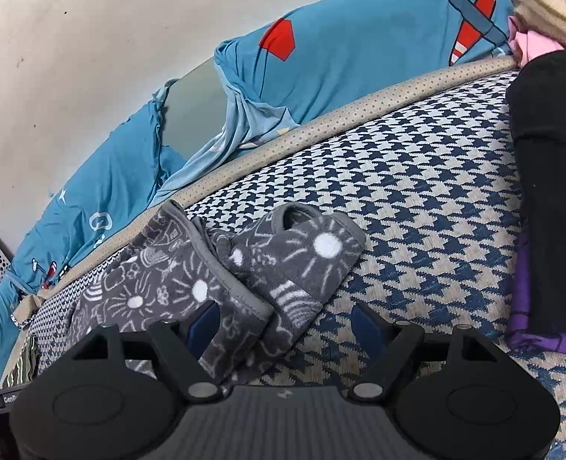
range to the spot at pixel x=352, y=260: 18.9 centimeters
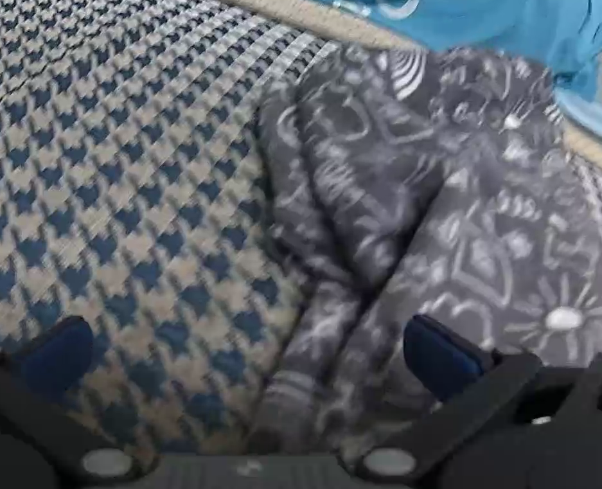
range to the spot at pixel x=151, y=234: 21.8 centimeters
